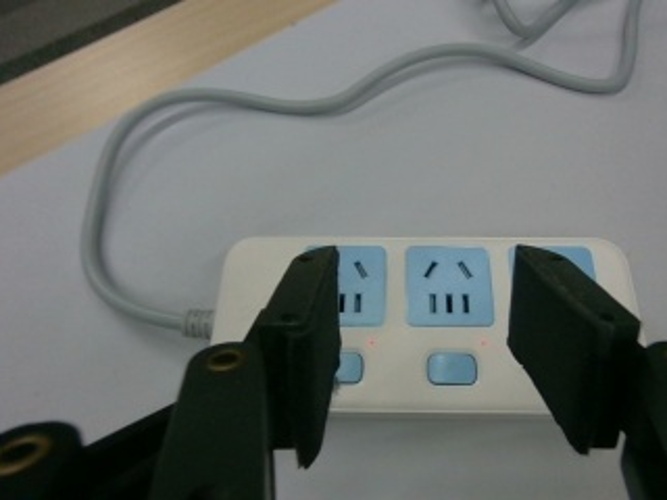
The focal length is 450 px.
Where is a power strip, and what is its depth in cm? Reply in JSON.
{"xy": [428, 363], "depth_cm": 16.7}
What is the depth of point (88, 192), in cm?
23.5
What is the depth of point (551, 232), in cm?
22.3
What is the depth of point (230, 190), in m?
0.235
